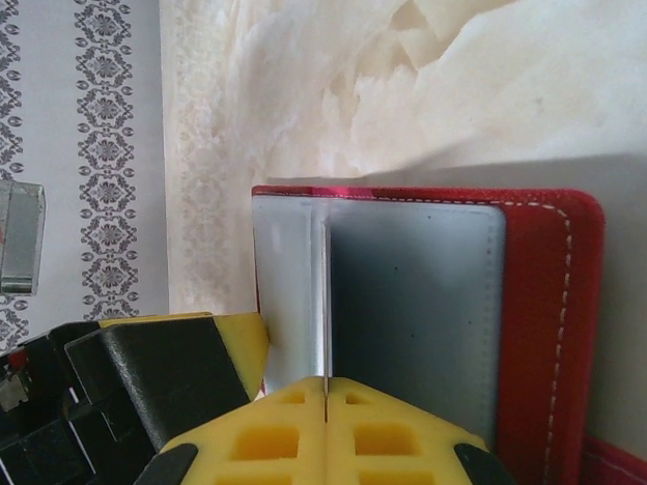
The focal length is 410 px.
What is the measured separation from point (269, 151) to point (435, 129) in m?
0.116

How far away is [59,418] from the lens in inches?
5.10

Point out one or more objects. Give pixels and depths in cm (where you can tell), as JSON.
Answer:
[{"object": "red card holder", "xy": [533, 335], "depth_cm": 6.6}, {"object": "thin credit card", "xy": [326, 304]}]

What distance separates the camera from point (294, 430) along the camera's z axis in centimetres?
7.0

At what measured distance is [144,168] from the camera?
59.8 cm

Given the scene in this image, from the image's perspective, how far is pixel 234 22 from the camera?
24.4 centimetres

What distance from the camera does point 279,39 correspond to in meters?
0.183

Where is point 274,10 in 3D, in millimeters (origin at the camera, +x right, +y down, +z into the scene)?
(-23, -107, 189)

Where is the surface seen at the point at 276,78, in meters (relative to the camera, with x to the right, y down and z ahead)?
(-0.022, -0.076, 0.189)

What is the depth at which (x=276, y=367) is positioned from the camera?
0.576 feet

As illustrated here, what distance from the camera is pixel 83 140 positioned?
1.849 ft

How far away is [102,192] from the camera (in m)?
0.571

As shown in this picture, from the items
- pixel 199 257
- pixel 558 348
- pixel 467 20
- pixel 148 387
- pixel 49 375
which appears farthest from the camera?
pixel 199 257

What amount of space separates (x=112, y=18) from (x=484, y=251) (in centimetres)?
69.3

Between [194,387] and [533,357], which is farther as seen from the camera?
[194,387]

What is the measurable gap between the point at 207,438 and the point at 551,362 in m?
0.056

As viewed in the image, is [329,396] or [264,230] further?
[264,230]

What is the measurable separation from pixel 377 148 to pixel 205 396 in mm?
101
